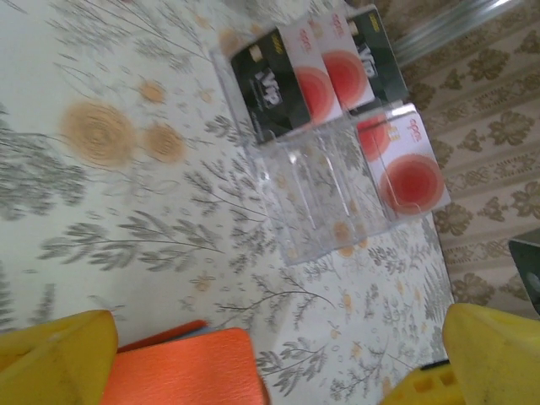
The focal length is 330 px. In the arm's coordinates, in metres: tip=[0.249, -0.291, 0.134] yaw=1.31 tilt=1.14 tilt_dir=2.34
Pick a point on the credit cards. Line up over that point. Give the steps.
Credit cards: pixel (316, 84)
Where the gripper would land: (105, 340)
Error right in the image ≈ 0.106 m
Error up in the image ≈ 0.201 m
Image right, in the arm's axes = (cos(yaw), sin(yaw)) = (cos(1.31), sin(1.31)) = (0.258, 0.966)
Image up, in the arm's axes = (-sin(yaw), cos(yaw)) = (-0.966, 0.258)
Move = error right · image right + error up · image up = 0.106 · (0.258, 0.966) + 0.201 · (-0.966, 0.258) = (-0.167, 0.154) m
Goal = tip + move = (0.249, -0.291) + (-0.167, 0.154) = (0.082, -0.137) m
Length of the move = √((-0.167)² + 0.154²) = 0.227 m
Lined up before the move (within 0.02 m)? 0.227 ≥ 0.02, so no
